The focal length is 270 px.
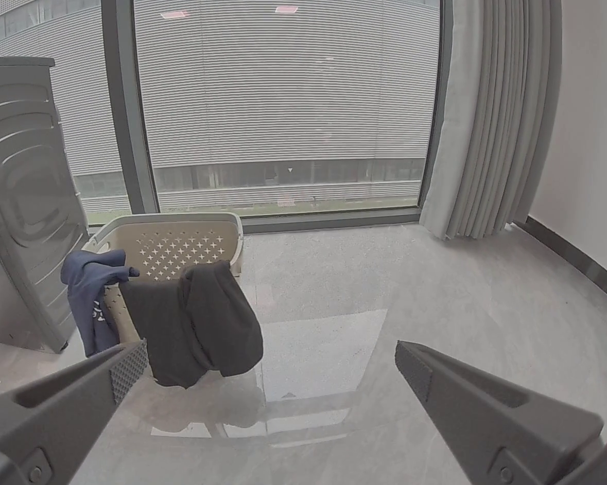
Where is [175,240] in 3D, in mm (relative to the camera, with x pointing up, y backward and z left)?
(0, -705, 359)

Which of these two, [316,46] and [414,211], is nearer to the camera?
[316,46]

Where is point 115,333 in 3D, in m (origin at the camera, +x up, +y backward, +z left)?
(-0.216, -0.500, 0.408)

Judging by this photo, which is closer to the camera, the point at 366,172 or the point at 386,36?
the point at 386,36

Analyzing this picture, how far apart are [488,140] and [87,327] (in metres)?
1.538

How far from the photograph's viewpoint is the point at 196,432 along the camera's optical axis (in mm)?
520

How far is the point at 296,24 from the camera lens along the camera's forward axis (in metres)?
0.910

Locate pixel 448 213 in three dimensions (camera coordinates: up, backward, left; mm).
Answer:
(123, -1196, -683)

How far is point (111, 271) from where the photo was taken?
442 millimetres

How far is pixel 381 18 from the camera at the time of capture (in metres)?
0.958

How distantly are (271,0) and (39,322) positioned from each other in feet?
4.617

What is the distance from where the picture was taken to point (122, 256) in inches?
20.45

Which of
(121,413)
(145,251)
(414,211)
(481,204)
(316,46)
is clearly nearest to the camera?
(121,413)

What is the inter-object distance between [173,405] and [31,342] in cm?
49.3

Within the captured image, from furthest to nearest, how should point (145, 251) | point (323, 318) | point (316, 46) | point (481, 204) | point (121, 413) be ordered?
point (481, 204), point (316, 46), point (323, 318), point (145, 251), point (121, 413)

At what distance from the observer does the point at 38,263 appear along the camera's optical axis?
520mm

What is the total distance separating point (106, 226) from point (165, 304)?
0.315 metres

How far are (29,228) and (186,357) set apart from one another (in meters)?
0.538

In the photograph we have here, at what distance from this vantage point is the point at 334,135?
1213 millimetres

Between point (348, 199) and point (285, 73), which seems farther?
point (348, 199)

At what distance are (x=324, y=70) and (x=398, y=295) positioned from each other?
0.975m

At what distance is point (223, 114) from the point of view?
1.049 metres

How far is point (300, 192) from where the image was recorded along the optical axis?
4.365 ft
